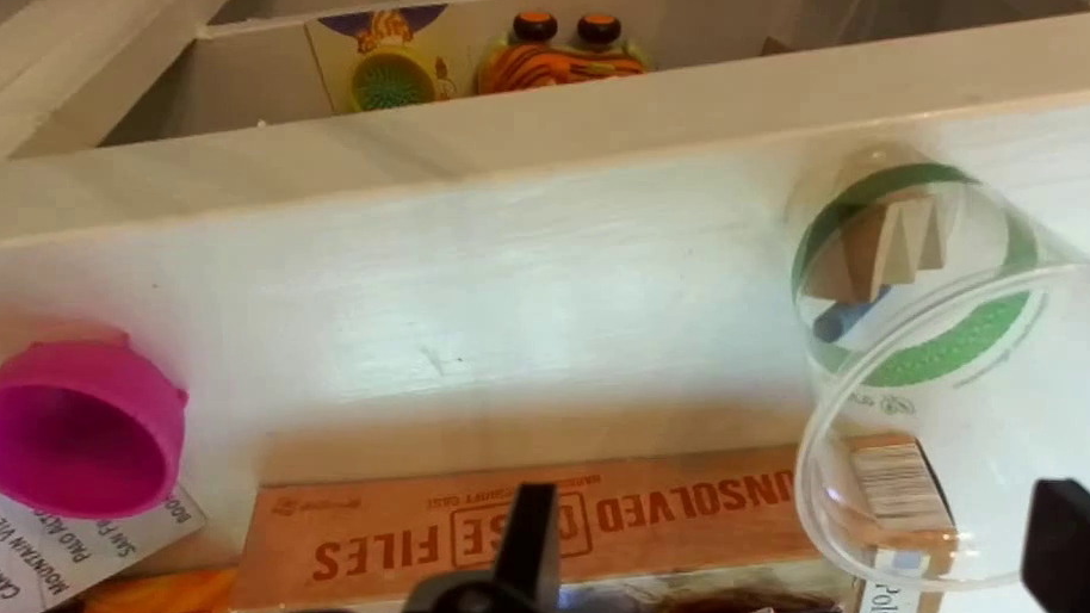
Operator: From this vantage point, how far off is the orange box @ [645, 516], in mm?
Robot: 309 mm
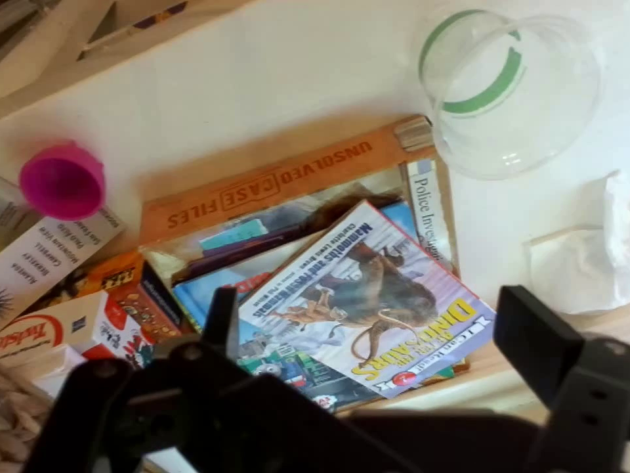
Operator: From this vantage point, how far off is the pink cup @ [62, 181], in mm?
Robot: 384 mm
